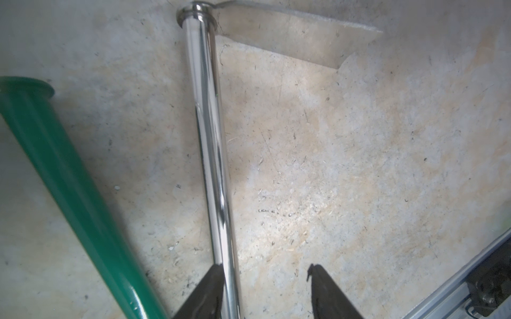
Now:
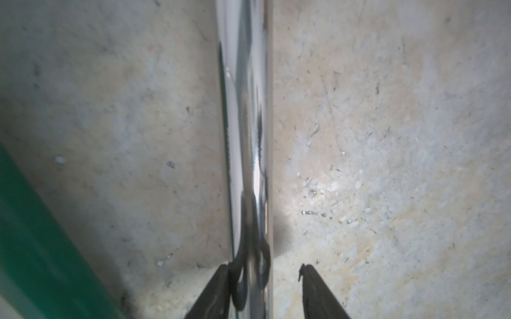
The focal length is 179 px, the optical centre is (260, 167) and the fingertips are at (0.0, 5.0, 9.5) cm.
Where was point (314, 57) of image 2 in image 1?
[256, 123]
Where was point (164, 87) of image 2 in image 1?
[175, 145]
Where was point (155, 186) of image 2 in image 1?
[169, 199]
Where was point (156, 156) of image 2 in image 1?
[170, 182]
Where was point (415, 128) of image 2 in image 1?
[321, 155]
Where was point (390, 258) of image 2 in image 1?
[322, 239]
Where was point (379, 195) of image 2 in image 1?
[307, 197]
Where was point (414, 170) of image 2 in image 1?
[326, 180]
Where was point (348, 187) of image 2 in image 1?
[286, 193]
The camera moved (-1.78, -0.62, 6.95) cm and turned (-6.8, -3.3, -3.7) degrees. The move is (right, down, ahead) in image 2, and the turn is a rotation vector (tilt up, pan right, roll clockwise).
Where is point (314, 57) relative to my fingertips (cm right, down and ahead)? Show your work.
Match in image 1: (256, 123)
Lens distortion: small
Corrected for the turn = (256, 123) rotated by (6.8, 3.3, 3.7) degrees = (270, 100)
Shift in x = 270 − 314 = -44 px
Pixels from centre = 270 − 260 = 10 px
Depth = (focal length × move right − pixels from centre × move ahead) ÷ shift = (179 × (-1.78) − 10 × 6.95) ÷ (-44) = (-318.62 − 69.5) ÷ (-44) = -388.12 ÷ (-44) = 8.8 cm
Right of the camera ≈ 2.6 cm
Down from the camera ≈ -5.1 cm
Offset = (right, down, depth) − fingertips = (2.6, -5.1, 8.8) − (0.0, 5.0, 9.5) = (2.6, -10.1, -0.7) cm
Between the fingers? no
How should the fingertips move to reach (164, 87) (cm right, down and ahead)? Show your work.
Match in image 1: (175, 145)
Lens distortion: small, but non-square pixels can throw off triangulation
Depth by eye ≈ 7.8 cm
Right of the camera ≈ -4.2 cm
Down from the camera ≈ -3.3 cm
Offset = (right, down, depth) − fingertips = (-4.2, -3.3, 7.8) − (0.0, 5.0, 9.5) = (-4.2, -8.3, -1.7) cm
Between the fingers? no
